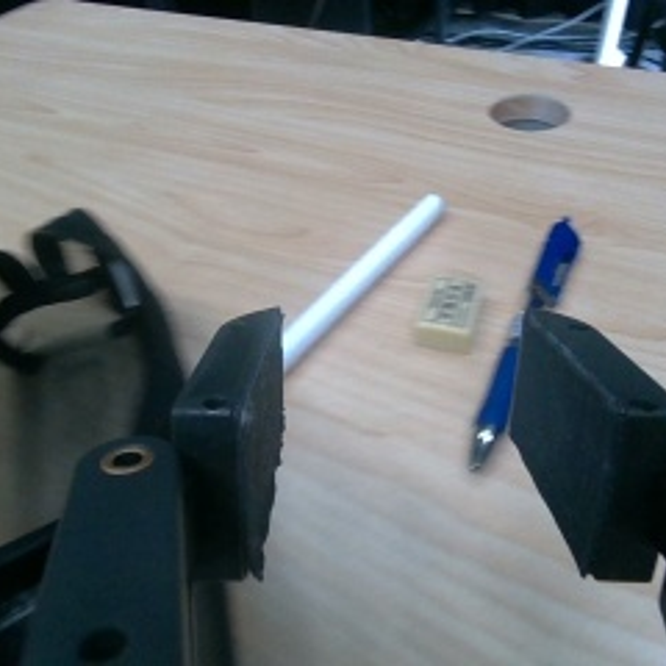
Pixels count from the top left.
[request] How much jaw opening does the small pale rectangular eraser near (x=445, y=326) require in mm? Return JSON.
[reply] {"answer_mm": 20}
